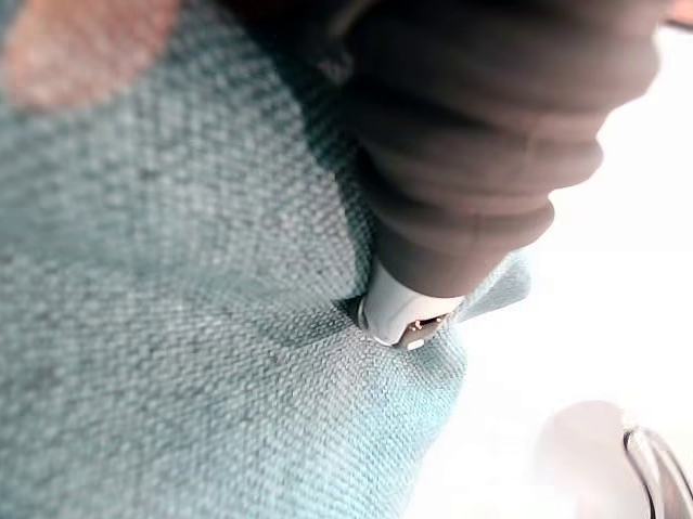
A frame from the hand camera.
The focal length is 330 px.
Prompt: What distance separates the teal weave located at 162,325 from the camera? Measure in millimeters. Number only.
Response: 74

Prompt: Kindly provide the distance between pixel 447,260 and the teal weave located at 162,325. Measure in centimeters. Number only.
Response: 6.4

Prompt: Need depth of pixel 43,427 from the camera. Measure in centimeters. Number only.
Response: 6.3

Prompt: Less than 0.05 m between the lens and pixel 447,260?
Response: No

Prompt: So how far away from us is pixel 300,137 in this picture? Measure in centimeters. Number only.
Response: 6.7

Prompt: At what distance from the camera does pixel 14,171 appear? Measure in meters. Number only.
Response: 0.055

